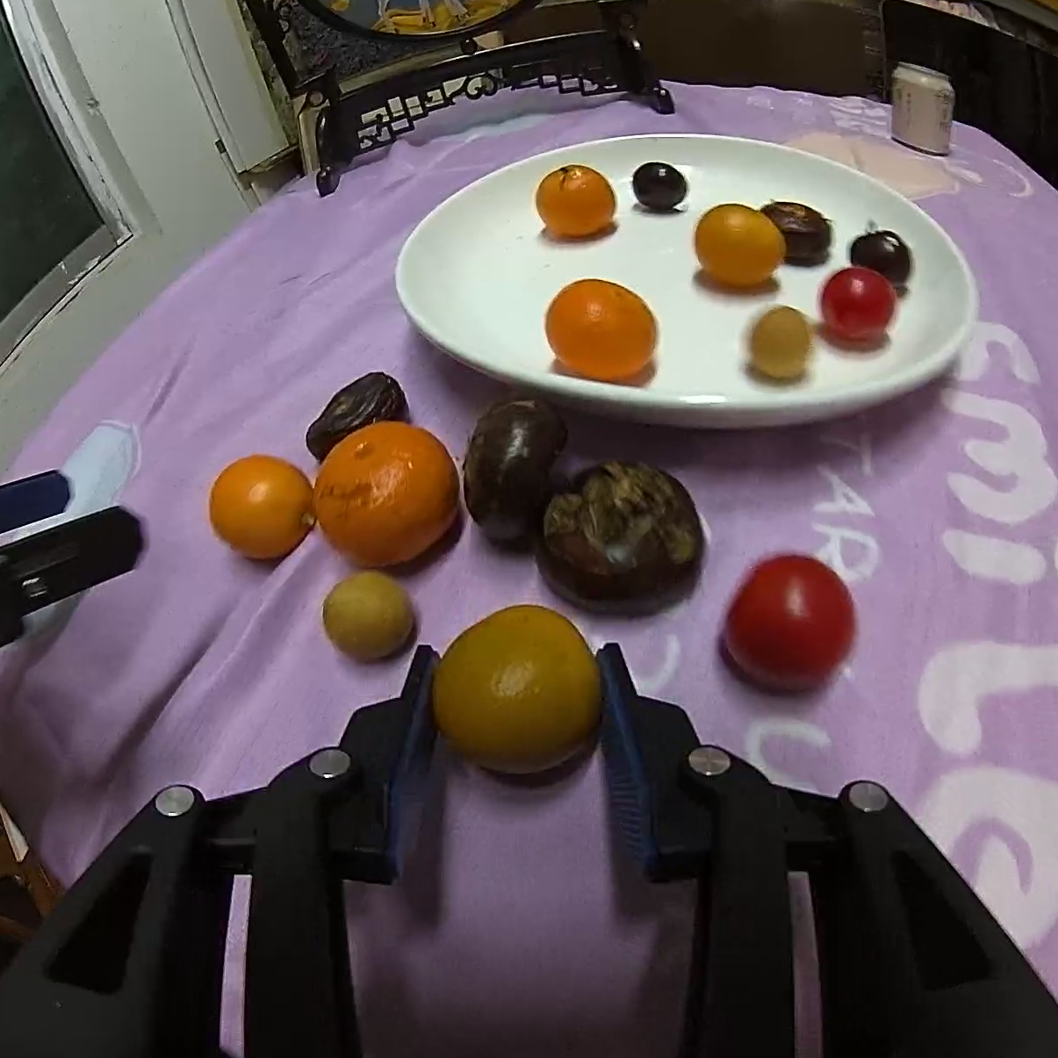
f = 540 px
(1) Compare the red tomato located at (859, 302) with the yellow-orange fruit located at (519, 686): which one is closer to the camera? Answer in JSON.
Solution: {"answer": "yellow-orange fruit"}
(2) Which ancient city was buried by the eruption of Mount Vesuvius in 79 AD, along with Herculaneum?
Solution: Pompeii
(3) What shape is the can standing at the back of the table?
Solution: The can is a cylinder.
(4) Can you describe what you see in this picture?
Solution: My gripper is holding a yellow-orange fruit above a table with a purple cloth, where more small fruits and brown chestnut-like items lie in front of and on a white plate.
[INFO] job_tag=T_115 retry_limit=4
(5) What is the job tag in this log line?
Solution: T_115
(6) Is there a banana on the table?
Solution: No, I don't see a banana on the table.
